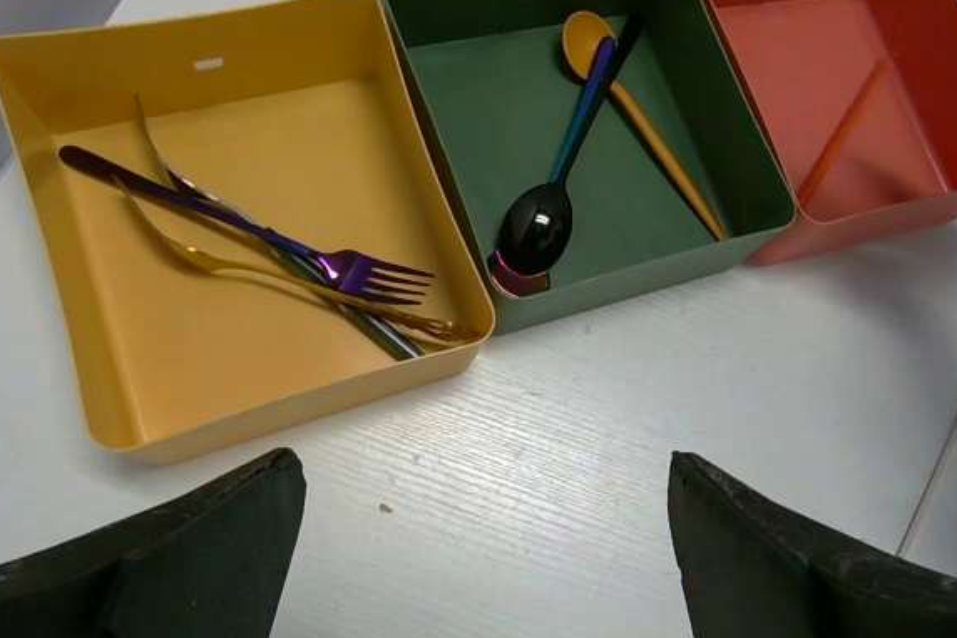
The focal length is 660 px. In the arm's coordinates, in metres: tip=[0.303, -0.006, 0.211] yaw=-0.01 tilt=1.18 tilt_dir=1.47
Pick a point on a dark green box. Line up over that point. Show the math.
Dark green box: pixel (494, 87)
Spot straight below the gripper: (406, 532)
Error right in the image ~ 0.039 m
Error up in the image ~ 0.272 m
Image right, in the arm's axes = (cos(yaw), sin(yaw)) = (cos(-0.01), sin(-0.01)) = (1.000, -0.010)
Image up, in the arm's axes = (-sin(yaw), cos(yaw)) = (0.010, 1.000)
Move = error right * image right + error up * image up = 0.039 * (1.000, -0.010) + 0.272 * (0.010, 1.000) = (0.042, 0.272) m
Goal = tip + move = (0.303, -0.006) + (0.042, 0.272) = (0.345, 0.266) m
Length of the move = sqrt(0.042**2 + 0.272**2) = 0.275 m
Lined up before moving (within 0.02 m)? 0.275 >= 0.02, so no
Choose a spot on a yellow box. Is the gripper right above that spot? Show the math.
Yellow box: pixel (278, 101)
Spot straight below the gripper: (406, 532)
Error right in the image ~ -0.087 m
Error up in the image ~ 0.242 m
Image right, in the arm's axes = (cos(yaw), sin(yaw)) = (cos(-0.01), sin(-0.01)) = (1.000, -0.010)
Image up, in the arm's axes = (-sin(yaw), cos(yaw)) = (0.010, 1.000)
Move = error right * image right + error up * image up = -0.087 * (1.000, -0.010) + 0.242 * (0.010, 1.000) = (-0.085, 0.243) m
Goal = tip + move = (0.303, -0.006) + (-0.085, 0.243) = (0.218, 0.237) m
Length of the move = sqrt((-0.085)**2 + 0.243**2) = 0.257 m
Lined up (within 0.02 m)? 0.257 >= 0.02, so no
